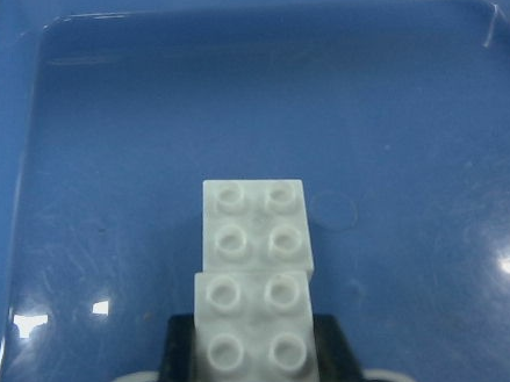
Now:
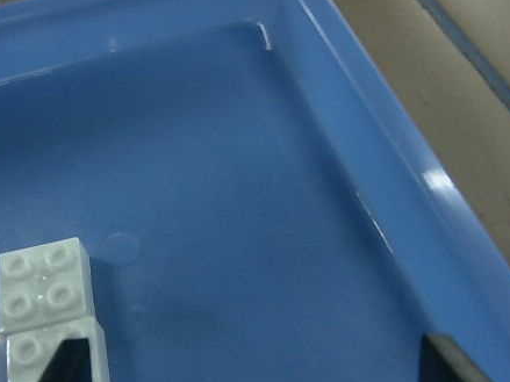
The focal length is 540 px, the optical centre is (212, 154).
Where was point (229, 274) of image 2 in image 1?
[472, 267]
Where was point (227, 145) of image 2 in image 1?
[459, 121]
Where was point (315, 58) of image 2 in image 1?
out of view
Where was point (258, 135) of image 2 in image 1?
[497, 117]
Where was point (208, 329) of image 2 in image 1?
[448, 327]
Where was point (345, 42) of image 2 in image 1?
out of view
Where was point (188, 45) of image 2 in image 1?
[408, 11]
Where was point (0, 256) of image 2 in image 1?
[208, 182]
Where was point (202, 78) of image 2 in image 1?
[426, 46]
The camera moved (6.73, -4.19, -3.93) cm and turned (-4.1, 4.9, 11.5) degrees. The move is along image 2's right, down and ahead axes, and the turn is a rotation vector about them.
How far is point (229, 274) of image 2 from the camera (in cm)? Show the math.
In image 1: (472, 267)
Lens distortion: small
Without the rotation = (472, 267) rotated by (4.1, -4.9, -11.5) degrees = (428, 177)
Disparity in x = 428 - 229 = 199 px
Pixels from centre = 428 - 212 = 216 px
Depth = (focal length * move right - pixels from centre * move ahead) / disparity = (540 * 6.73 - 216 * (-3.93)) / 199 = (3634.2 - (-848.88)) / 199 = 4483.08 / 199 = 22.5 cm
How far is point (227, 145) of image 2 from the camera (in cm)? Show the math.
In image 1: (459, 121)
Lens distortion: small
Without the rotation = (459, 121) rotated by (4.1, -4.9, -11.5) degrees = (393, 41)
Disparity in x = 393 - 227 = 166 px
Pixels from centre = 393 - 212 = 181 px
Depth = (focal length * move right - pixels from centre * move ahead) / disparity = (540 * 6.73 - 181 * (-3.93)) / 166 = (3634.2 - (-711.33)) / 166 = 4345.53 / 166 = 26.2 cm
